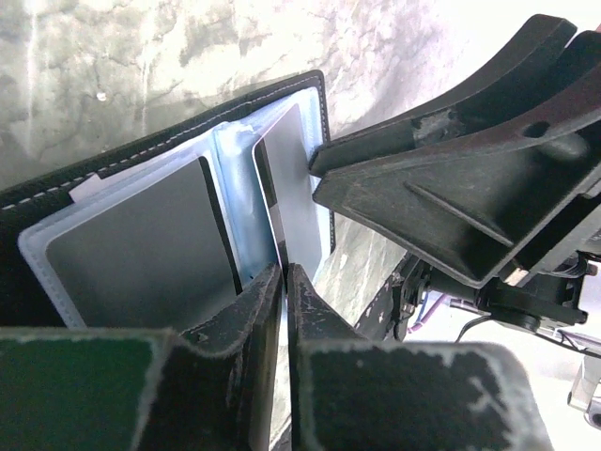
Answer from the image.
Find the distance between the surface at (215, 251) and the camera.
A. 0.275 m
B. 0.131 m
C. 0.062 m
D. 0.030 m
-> B.
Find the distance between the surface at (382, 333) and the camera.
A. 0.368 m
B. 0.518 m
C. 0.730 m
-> A.
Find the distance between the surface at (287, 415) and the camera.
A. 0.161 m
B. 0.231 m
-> B.
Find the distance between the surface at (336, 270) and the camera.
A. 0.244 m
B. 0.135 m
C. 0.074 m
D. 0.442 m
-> A.
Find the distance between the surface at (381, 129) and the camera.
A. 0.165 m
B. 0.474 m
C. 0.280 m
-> A.
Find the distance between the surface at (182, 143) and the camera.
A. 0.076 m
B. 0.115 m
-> B.
